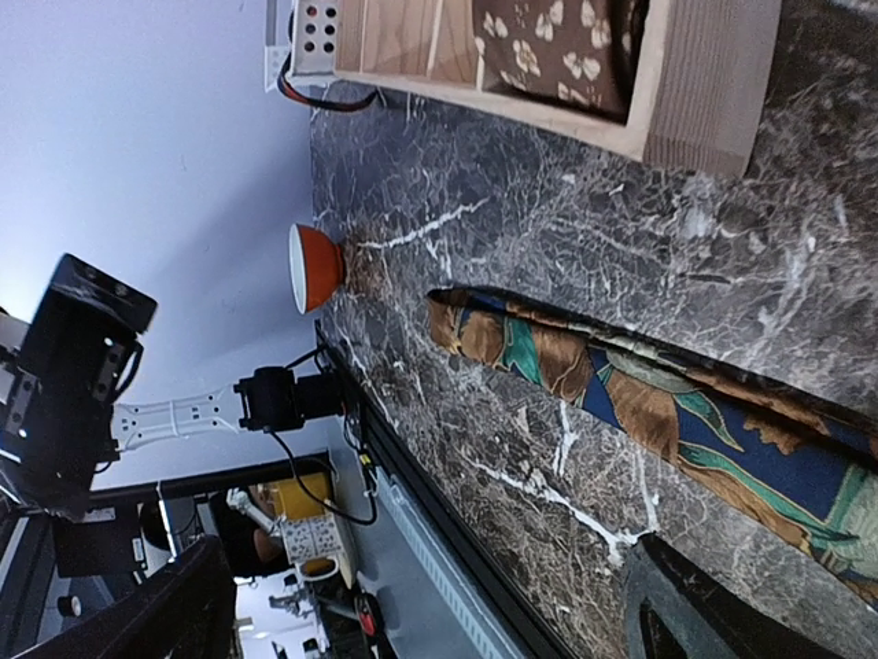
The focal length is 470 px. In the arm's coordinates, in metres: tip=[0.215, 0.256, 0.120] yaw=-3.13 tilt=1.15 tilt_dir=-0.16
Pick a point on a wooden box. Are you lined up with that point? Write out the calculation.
Wooden box: pixel (708, 48)
Where the gripper would land, going straight down: (702, 451)
Error right in the picture: about 0.003 m
Error up in the picture: about 0.117 m
Picture right, in the arm's axes = (cos(yaw), sin(yaw)) = (cos(-3.13), sin(-3.13)) = (-1.000, -0.012)
Picture up, in the arm's axes = (-sin(yaw), cos(yaw)) = (0.012, -1.000)
Move = error right * picture right + error up * picture up = 0.003 * (-1.000, -0.012) + 0.117 * (0.012, -1.000) = (-0.002, -0.117) m
New position = tip + move = (0.215, 0.256) + (-0.002, -0.117) = (0.213, 0.139) m
Distance to move = sqrt((-0.002)^2 + (-0.117)^2) = 0.117 m
Lined up (within 0.02 m)? 0.117 >= 0.02, so no
